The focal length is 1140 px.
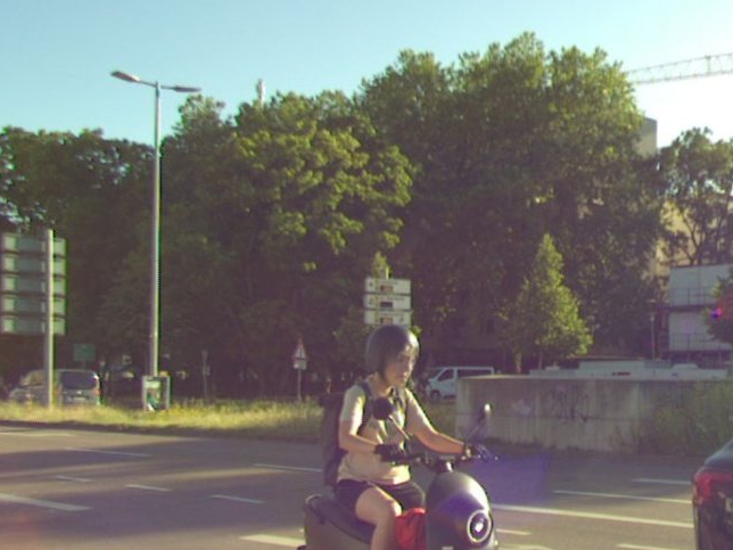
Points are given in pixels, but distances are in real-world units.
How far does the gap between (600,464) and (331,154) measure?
51.3 metres

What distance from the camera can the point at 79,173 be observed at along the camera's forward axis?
82400 millimetres

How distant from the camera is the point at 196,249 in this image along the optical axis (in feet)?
207

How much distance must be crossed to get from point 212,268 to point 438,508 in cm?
5694

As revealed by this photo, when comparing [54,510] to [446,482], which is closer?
[446,482]

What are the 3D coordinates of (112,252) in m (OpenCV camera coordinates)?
(-16.05, -1.31, 79.08)

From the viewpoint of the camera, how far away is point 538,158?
78085 millimetres

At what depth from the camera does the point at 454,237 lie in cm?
7626

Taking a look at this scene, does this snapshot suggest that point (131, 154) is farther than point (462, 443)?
Yes

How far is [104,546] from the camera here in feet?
33.2

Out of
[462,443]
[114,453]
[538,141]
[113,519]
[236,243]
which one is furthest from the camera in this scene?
[538,141]

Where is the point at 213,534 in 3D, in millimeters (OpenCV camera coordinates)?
(-1336, 2289, 10620)

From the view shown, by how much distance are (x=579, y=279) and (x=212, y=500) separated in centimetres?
6473

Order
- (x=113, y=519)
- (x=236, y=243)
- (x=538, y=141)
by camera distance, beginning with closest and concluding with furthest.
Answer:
(x=113, y=519) < (x=236, y=243) < (x=538, y=141)

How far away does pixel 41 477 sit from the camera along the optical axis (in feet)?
55.9

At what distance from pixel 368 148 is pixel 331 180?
7.02 m

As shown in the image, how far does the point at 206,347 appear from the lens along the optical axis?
2766 inches

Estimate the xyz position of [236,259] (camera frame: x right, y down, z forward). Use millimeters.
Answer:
(-6847, -812, 65442)

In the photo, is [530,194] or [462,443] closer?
[462,443]

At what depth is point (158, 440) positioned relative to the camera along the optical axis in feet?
82.8

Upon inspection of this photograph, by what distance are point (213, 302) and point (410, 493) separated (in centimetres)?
5752

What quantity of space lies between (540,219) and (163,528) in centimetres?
6841

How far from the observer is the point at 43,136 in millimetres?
81616
